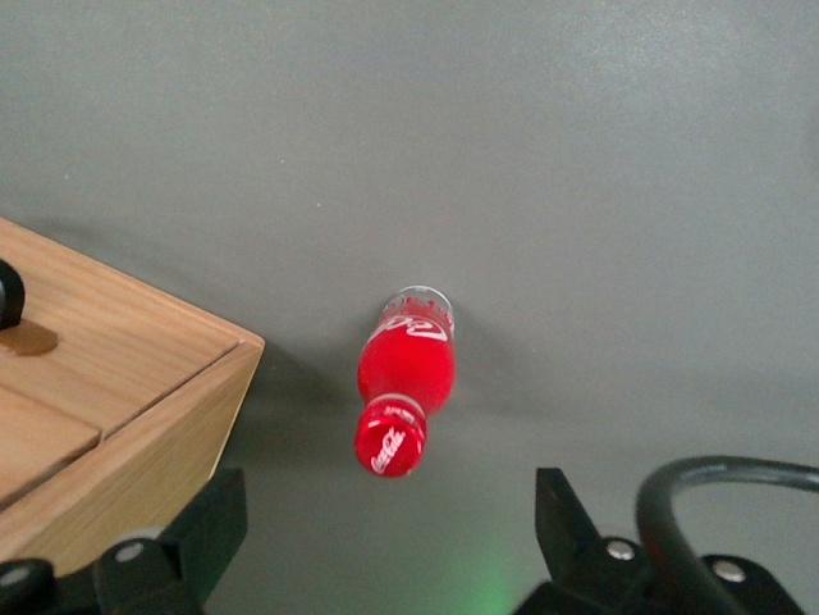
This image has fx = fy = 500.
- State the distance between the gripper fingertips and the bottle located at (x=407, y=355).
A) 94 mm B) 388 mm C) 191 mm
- A
